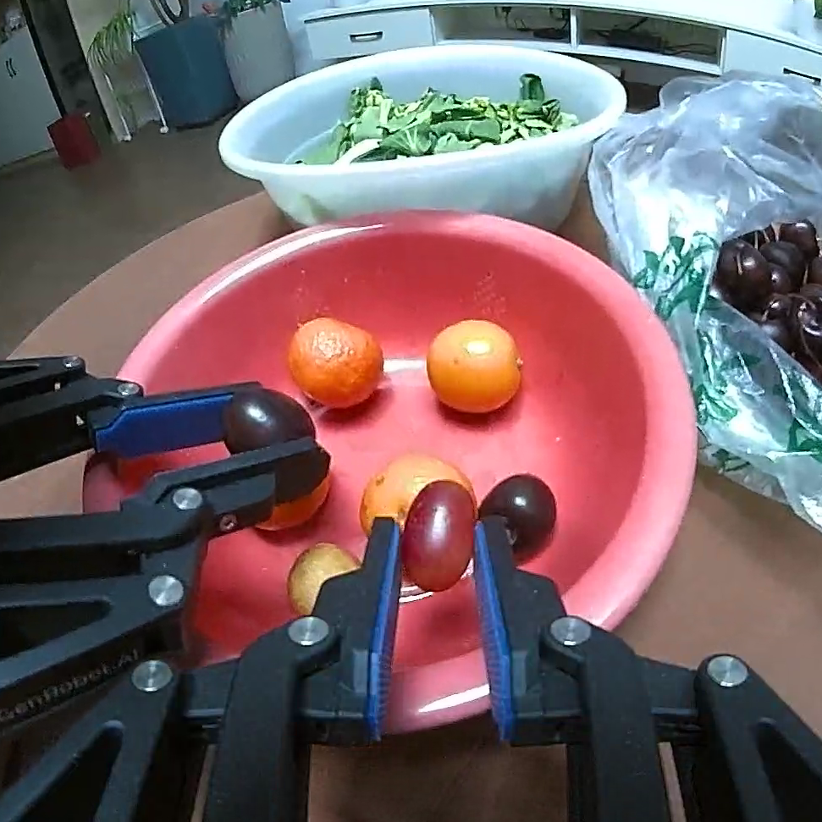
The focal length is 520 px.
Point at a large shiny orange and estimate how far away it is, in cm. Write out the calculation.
Pixel: (472, 359)
Endpoints: (426, 366), (521, 366)
Apparent size = 521 - 426 = 95 px
Real size ~ 3.6 cm
Distance from the camera = focal length * real size / apparent size = 520 * 3.6 / 95 = 19.7 cm
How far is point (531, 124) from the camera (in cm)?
29.1
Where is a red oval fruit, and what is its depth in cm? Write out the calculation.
Pixel: (439, 523)
Endpoints: (432, 591), (443, 481)
Apparent size = sqrt((443 - 432)**2 + (591 - 481)**2) = 111 px
Real size ~ 2.8 cm
Distance from the camera = focal length * real size / apparent size = 520 * 2.8 / 111 = 13.1 cm
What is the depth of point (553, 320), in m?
0.19
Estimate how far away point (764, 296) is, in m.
0.20
